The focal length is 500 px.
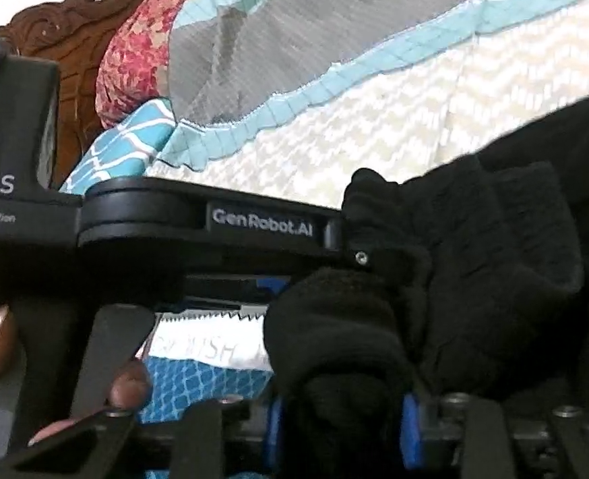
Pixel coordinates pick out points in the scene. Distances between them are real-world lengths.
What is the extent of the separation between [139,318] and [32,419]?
0.164 ft

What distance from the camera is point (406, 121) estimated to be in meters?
0.403

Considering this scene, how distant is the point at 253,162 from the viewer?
622mm

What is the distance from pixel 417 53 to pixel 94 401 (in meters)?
0.457

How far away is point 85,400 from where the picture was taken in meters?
0.145

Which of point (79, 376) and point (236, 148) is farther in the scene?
point (236, 148)

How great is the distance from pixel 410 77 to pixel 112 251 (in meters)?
0.392

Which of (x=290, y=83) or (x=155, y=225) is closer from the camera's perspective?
(x=155, y=225)

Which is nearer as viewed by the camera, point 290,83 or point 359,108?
point 359,108

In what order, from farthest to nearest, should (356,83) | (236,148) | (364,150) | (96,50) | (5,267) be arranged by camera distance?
(96,50) → (236,148) → (356,83) → (364,150) → (5,267)

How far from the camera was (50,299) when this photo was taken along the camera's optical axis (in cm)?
14.8

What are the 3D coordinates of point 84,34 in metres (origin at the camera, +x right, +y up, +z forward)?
(-0.568, 0.545, 1.188)

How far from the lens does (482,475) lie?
0.064m

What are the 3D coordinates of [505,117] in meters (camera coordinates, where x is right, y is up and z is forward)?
(0.142, 0.085, 0.315)

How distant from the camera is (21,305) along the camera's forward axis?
14.3 centimetres

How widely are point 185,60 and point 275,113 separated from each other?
1.113ft

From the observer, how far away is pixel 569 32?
323 mm

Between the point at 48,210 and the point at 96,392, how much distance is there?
0.058 metres

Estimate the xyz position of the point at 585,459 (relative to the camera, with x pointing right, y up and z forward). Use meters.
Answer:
(0.045, -0.034, 0.064)

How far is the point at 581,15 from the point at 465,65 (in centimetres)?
11.4

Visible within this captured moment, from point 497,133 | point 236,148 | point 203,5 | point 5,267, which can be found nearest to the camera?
point 5,267

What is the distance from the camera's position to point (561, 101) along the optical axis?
0.282 meters

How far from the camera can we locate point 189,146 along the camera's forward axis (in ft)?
2.844
